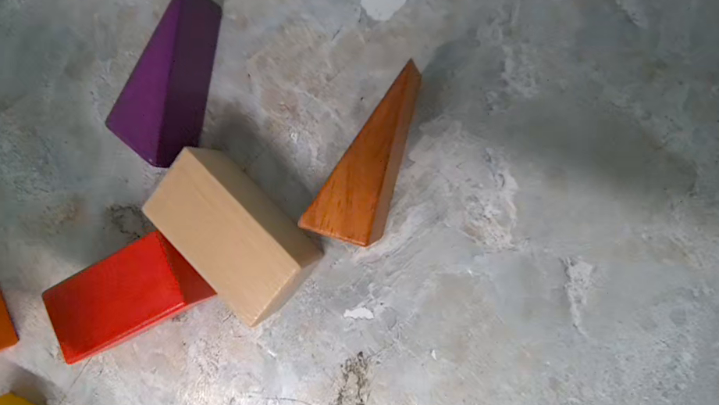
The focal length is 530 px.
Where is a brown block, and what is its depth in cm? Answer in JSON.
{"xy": [210, 211], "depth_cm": 18.6}
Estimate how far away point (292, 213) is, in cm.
20.9
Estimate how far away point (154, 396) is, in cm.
22.4
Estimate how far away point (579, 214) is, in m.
0.18
